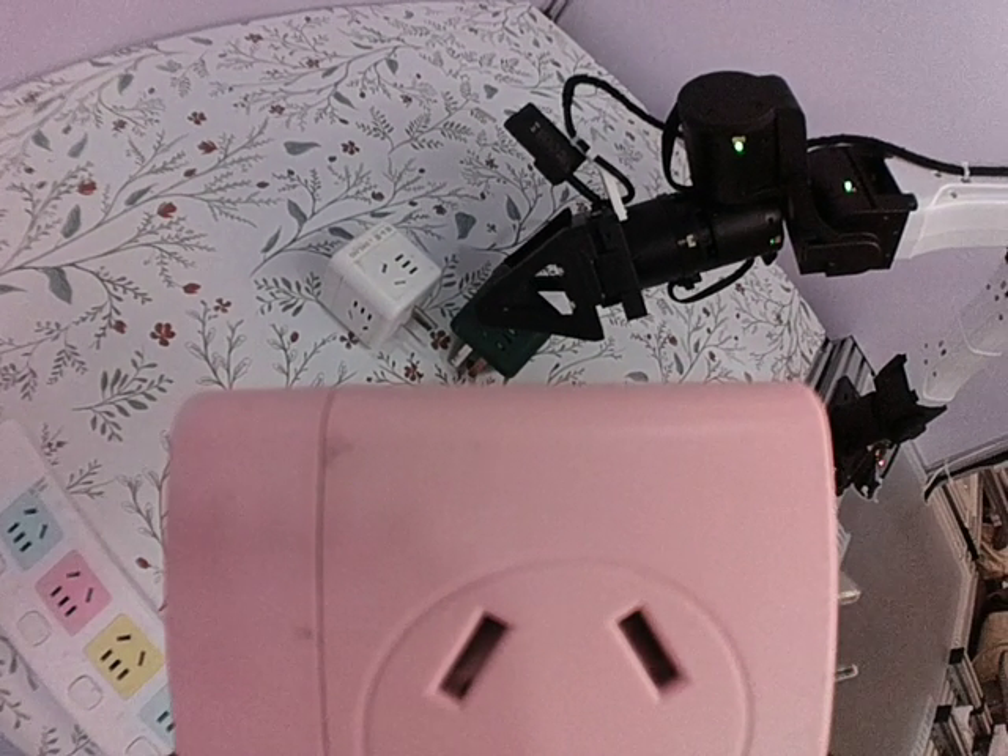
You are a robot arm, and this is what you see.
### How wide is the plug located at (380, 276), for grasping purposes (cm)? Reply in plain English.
Looks like 6.1 cm.

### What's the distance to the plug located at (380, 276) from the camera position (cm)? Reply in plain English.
I'd estimate 32.7 cm.

